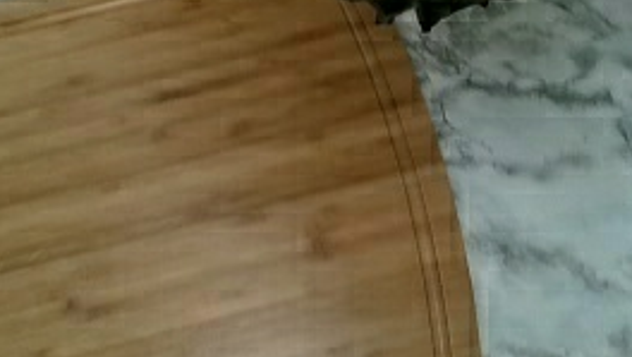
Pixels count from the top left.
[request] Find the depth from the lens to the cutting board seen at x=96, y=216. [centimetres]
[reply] 41.2 centimetres
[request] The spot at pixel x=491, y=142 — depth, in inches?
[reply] 17.5 inches
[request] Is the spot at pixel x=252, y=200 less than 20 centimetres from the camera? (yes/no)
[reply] No
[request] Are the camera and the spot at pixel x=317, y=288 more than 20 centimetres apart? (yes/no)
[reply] Yes
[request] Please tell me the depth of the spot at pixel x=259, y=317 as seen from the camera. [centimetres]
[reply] 40.5 centimetres
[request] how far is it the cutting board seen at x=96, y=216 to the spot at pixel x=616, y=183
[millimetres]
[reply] 299 millimetres
